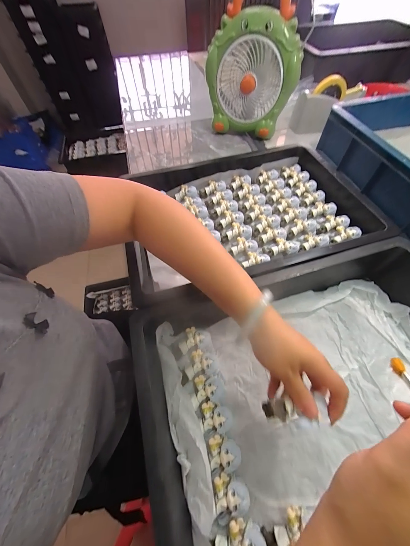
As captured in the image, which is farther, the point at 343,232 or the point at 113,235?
the point at 343,232

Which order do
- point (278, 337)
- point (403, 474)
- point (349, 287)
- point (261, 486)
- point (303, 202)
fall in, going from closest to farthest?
point (403, 474) < point (278, 337) < point (261, 486) < point (349, 287) < point (303, 202)

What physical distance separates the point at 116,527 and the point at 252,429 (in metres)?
0.621

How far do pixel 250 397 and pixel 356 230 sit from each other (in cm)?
35.3

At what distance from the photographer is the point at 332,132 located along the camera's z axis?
558mm

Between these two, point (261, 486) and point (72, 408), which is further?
point (261, 486)

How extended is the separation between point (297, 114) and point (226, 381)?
32.78 inches

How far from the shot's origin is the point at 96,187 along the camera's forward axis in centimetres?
25.1

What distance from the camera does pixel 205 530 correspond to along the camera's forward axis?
19.9 cm

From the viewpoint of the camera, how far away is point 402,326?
34.5cm

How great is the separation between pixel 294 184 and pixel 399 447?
0.494m

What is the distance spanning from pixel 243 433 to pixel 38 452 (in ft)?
0.746

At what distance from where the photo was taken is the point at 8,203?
0.179 meters

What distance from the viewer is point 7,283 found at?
0.655 feet

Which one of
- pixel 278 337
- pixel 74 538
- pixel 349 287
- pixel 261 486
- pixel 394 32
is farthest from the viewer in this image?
pixel 394 32

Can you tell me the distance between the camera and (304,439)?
0.267 metres

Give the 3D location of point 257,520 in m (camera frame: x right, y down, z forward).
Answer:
(0.058, 0.275, 0.234)

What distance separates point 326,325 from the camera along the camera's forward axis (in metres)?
0.352

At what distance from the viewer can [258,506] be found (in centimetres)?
24.1

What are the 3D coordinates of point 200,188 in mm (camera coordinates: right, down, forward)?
(-11, -200, 500)

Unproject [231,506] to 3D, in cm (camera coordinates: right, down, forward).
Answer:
(2.9, 25.0, 22.6)

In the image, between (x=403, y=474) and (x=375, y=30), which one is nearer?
(x=403, y=474)

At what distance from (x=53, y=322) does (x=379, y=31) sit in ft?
5.725
